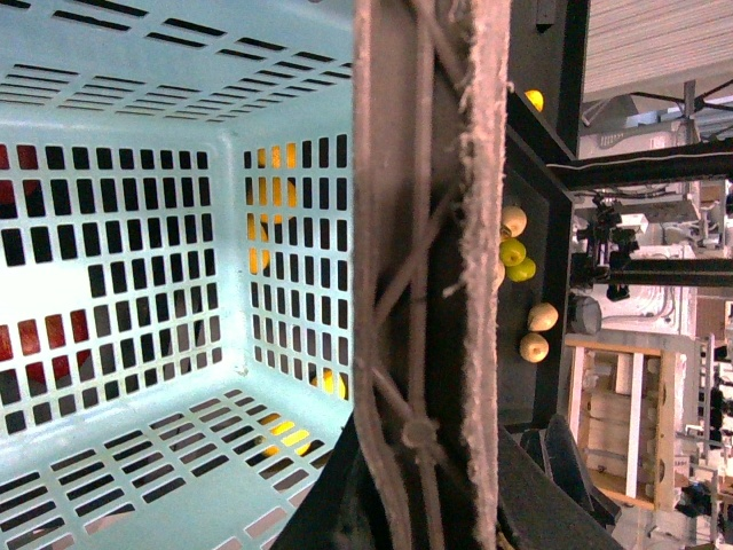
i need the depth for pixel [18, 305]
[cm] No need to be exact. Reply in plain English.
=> Along the camera's viewing axis, pixel [18, 305] is 27 cm out.
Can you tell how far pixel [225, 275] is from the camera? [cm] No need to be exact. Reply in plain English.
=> The z-distance from the camera to pixel [225, 275] is 36 cm.
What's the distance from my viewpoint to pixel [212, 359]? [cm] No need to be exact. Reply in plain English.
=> Looking through the camera, pixel [212, 359] is about 37 cm away.
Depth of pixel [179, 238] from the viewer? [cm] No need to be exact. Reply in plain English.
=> From the viewpoint of this photo, pixel [179, 238] is 32 cm away.
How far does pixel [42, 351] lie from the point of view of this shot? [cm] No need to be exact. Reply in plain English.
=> Seen from the camera, pixel [42, 351] lies at a depth of 28 cm.
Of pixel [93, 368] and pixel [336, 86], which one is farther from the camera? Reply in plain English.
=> Of pixel [336, 86] and pixel [93, 368], the one with the larger depth is pixel [93, 368].
